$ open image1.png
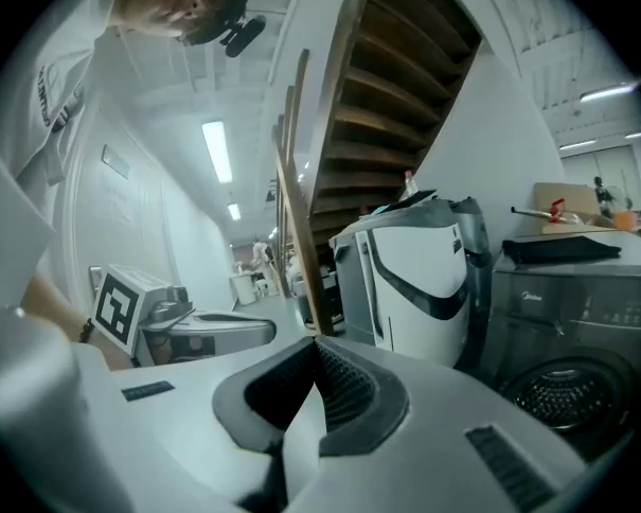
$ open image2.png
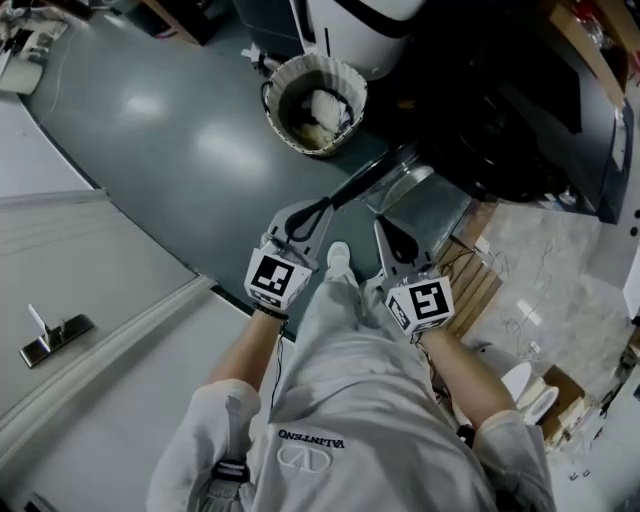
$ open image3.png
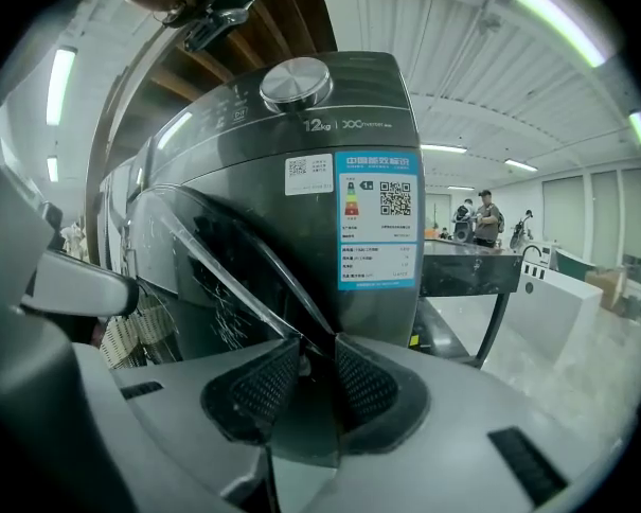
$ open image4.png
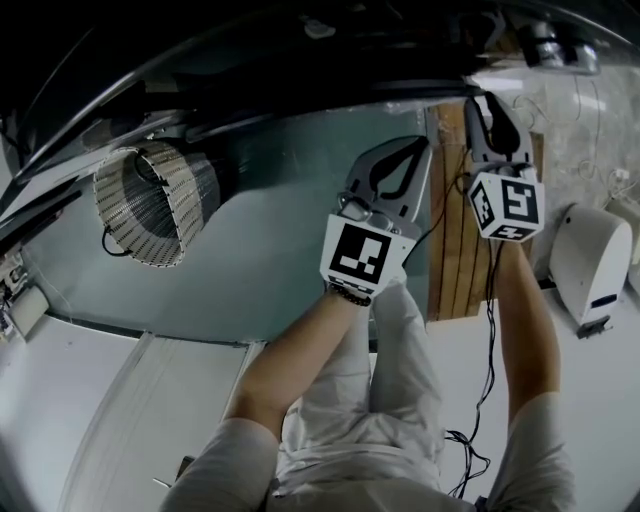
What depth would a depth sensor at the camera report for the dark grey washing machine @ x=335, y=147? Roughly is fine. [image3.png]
About 11 centimetres
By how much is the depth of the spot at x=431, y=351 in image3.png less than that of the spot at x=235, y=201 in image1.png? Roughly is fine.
262 centimetres
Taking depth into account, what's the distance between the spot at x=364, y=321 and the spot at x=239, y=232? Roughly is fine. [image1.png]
About 409 centimetres
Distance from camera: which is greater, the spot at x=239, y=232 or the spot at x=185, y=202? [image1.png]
The spot at x=239, y=232
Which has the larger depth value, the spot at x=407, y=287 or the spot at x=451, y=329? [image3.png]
The spot at x=451, y=329
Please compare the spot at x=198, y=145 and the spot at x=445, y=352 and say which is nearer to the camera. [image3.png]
The spot at x=198, y=145
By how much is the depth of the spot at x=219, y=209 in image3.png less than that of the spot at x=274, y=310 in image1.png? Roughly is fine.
273 centimetres
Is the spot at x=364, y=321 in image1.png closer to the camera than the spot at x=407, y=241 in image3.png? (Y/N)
N
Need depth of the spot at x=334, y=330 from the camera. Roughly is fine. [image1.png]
About 171 centimetres
